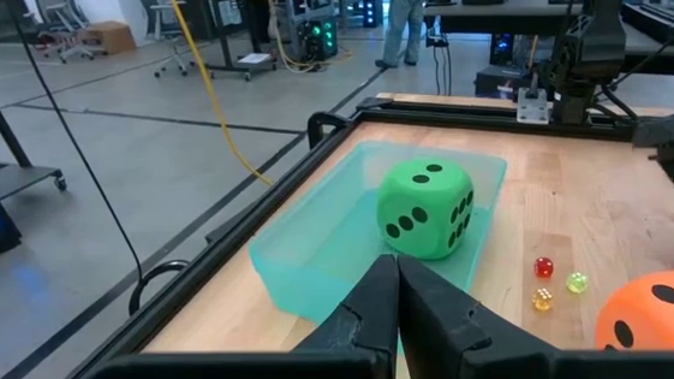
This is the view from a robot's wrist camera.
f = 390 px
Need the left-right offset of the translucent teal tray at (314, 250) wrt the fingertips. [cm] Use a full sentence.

Measured left/right from the fingertips, the translucent teal tray at (314, 250) sits 5.9 centimeters to the left.

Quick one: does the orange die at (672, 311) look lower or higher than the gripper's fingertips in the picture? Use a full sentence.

The orange die at (672, 311) is lower in the picture.

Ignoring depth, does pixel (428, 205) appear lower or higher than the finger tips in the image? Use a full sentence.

In the image, pixel (428, 205) appears higher than the finger tips.

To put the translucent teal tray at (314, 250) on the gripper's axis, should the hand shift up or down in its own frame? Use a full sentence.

In gripper coordinates, the vertical direction toward the translucent teal tray at (314, 250) is down.

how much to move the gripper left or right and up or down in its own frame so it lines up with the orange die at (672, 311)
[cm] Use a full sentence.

The in-plane displacement from the gripper axis to the orange die at (672, 311) amounts to 18.0 centimeters to the right and 8.7 centimeters down.

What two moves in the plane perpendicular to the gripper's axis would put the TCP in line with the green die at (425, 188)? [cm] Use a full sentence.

The in-plane displacement from the gripper axis to the green die at (425, 188) amounts to 5.3 centimeters to the right and 6.1 centimeters down.

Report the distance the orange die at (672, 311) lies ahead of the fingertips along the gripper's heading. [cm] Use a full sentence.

Along where the gripper points, the separation between its tips and the orange die at (672, 311) is 10.1 centimeters.

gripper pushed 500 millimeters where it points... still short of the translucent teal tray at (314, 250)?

no

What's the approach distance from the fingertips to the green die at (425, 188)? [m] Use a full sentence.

To be level with the green die at (425, 188), the gripper must still advance 0.257 meters.

